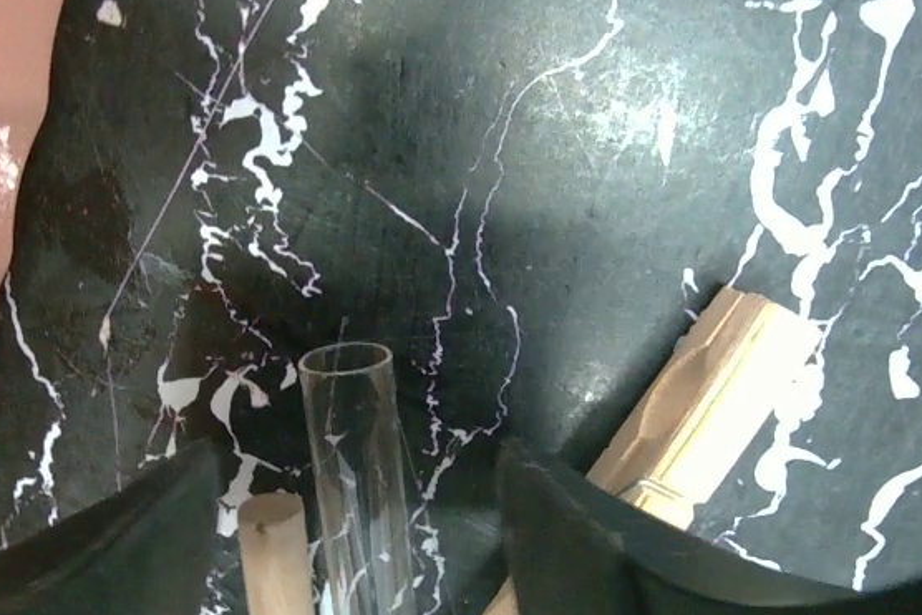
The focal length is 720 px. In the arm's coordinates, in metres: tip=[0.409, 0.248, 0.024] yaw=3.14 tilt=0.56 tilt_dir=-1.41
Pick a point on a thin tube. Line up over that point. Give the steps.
Thin tube: at (344, 368)
Going straight down, the gripper lands at: (330, 442)
Offset right in the image ≈ 0.002 m
Offset up in the image ≈ 0.015 m
Image right, in the arm's axes = (cos(yaw), sin(yaw)) = (cos(3.14), sin(3.14)) = (-1.000, 0.002)
Image up, in the arm's axes = (-sin(yaw), cos(yaw)) = (-0.002, -1.000)
Move = offset right × image right + offset up × image up = 0.002 × (-1.000, 0.002) + 0.015 × (-0.002, -1.000) = (-0.002, -0.015) m
New position = tip + move = (0.409, 0.248) + (-0.002, -0.015) = (0.407, 0.233) m
Distance to move = √((-0.002)² + (-0.015)²) = 0.015 m
Lined up already (within 0.02 m)? 0.015 < 0.02, so yes
